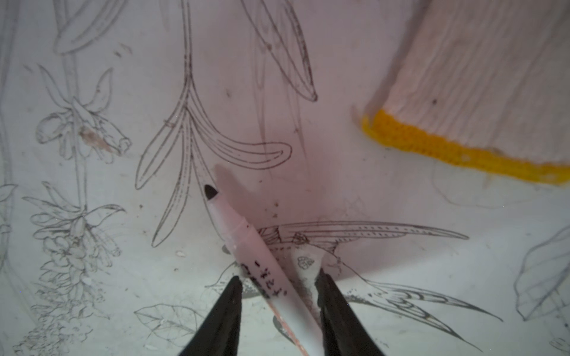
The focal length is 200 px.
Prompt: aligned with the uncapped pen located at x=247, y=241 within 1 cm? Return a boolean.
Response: False

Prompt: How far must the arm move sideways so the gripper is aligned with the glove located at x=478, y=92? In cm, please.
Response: Roughly 6.5 cm to the right for the glove located at x=478, y=92.

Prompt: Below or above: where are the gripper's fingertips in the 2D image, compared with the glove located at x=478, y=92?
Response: The gripper's fingertips appear below the glove located at x=478, y=92 in the 2D image.

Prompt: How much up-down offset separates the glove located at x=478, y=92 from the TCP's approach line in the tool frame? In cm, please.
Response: Move 8.0 cm up.

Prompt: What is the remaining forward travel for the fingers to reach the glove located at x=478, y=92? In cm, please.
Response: About 0.6 cm along the axis.

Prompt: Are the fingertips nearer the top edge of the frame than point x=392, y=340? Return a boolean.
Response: True.

